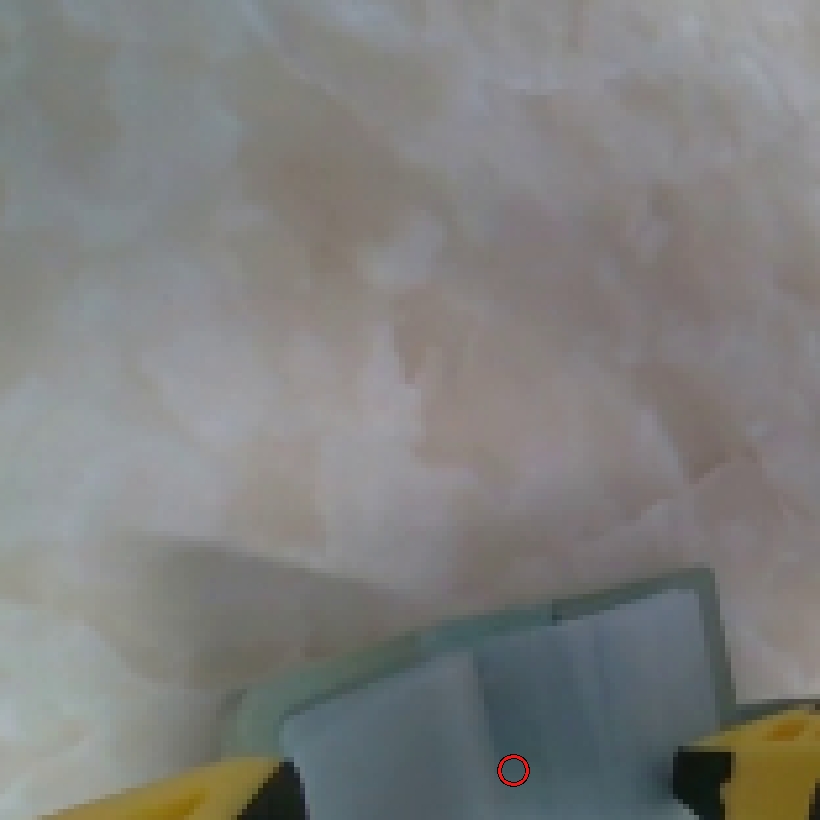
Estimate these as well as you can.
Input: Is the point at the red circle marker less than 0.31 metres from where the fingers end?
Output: yes
